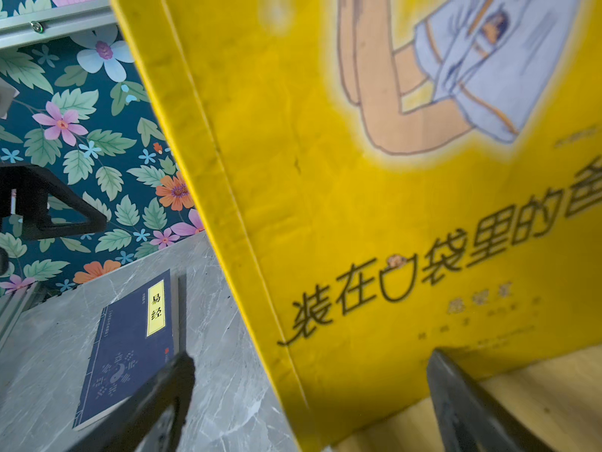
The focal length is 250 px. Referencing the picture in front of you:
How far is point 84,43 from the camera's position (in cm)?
42.1

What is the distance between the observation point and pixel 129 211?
1.913ft

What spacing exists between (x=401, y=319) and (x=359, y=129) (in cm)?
6.1

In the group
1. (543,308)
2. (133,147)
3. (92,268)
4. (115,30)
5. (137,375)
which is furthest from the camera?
(92,268)

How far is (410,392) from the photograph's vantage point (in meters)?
0.102

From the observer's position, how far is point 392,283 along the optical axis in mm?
80

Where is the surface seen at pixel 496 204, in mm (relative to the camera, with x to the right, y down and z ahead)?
(58, -6, 73)

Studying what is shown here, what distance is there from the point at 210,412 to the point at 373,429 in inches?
11.15

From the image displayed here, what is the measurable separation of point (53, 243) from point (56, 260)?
41 millimetres

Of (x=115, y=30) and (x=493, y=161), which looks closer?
(x=493, y=161)

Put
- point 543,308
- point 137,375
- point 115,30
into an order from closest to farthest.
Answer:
point 543,308, point 137,375, point 115,30

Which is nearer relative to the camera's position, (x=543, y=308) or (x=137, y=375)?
(x=543, y=308)

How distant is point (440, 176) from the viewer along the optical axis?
0.068 meters

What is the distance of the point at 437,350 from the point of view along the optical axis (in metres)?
0.092

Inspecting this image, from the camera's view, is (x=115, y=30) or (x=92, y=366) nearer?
(x=92, y=366)

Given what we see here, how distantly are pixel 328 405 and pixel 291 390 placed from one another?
0.70 inches

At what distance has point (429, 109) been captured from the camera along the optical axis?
61 millimetres

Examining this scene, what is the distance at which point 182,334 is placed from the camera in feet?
1.327

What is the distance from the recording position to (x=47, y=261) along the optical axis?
22.56 inches

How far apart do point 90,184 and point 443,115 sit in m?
0.665

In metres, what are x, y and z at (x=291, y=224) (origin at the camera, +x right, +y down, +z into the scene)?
(-0.002, 0.000, 0.067)

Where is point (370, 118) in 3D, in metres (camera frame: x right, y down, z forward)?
(0.017, -0.024, 0.060)

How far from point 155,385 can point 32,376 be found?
0.527 metres
